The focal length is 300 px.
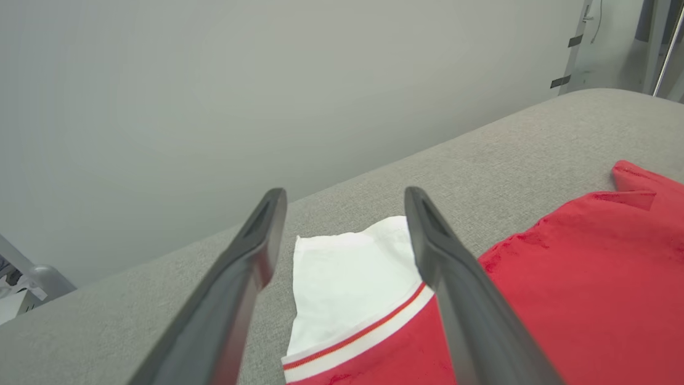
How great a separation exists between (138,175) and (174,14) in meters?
0.267

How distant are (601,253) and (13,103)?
0.694 metres

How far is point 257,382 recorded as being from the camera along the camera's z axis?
0.213 metres

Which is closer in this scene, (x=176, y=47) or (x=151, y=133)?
(x=176, y=47)

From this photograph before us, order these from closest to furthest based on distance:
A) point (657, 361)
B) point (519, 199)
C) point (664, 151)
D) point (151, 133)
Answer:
1. point (657, 361)
2. point (519, 199)
3. point (664, 151)
4. point (151, 133)

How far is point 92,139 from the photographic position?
0.434 m

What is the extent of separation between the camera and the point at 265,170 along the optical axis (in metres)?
0.571

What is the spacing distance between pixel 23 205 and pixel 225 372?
2.053 ft

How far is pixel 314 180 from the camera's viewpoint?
62.7 cm

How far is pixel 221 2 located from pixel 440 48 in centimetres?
38.7

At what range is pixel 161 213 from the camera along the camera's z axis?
547 millimetres

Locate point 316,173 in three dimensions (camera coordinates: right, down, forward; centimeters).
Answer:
(-5.2, -4.0, 61.8)

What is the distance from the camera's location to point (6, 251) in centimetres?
48.5

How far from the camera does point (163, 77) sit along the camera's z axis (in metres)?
0.421

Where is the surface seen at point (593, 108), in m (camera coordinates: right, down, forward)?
(0.391, -0.131, 0.461)

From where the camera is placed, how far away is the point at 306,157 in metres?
0.587

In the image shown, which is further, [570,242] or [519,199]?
[519,199]

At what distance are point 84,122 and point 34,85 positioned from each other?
7.3 centimetres

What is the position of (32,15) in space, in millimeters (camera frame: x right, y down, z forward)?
(-379, -217, 326)

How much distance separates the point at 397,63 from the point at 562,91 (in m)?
0.495

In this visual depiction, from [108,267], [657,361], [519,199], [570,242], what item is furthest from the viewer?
[108,267]

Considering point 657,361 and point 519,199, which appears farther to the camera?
point 519,199

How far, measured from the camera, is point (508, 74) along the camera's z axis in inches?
25.43
